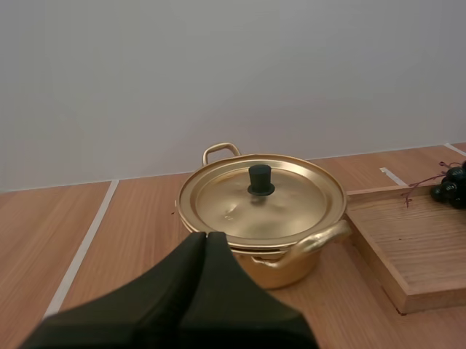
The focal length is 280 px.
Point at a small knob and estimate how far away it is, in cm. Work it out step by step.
Position in the image: (261, 180)
Opposite edges: (261, 164), (261, 195)
Span in the image = 195 - 164 = 31 px
Physical span ≈ 3.1 cm
Depth = focal length × physical span / span in the image = 280 × 3.1 / 31 = 28.0 cm
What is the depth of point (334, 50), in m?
0.42
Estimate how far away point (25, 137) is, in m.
0.43
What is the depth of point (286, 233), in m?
0.24
